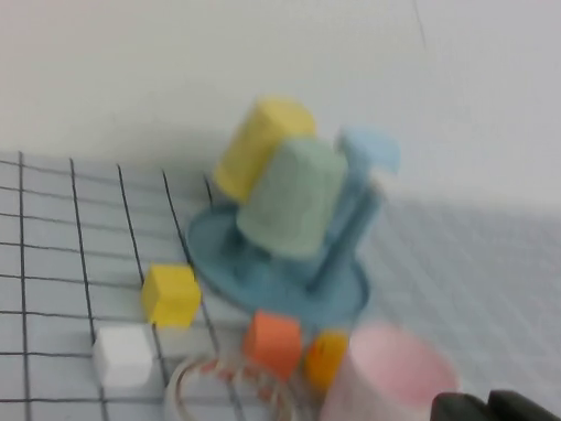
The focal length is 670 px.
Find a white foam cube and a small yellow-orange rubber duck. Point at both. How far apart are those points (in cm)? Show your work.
White foam cube: at (122, 353), depth ≈ 44.7 cm
Small yellow-orange rubber duck: at (326, 352), depth ≈ 50.5 cm
Gap across the image ≈ 14.5 cm
Depth gap = 50.5 - 44.7 = 5.8 cm
Straight-line distance = √(gap across the image² + depth gap²) = √(14.5² + 5.8²) = 15.6 cm
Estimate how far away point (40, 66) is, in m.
0.598
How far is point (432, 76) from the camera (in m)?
0.735
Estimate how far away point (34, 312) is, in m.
0.490
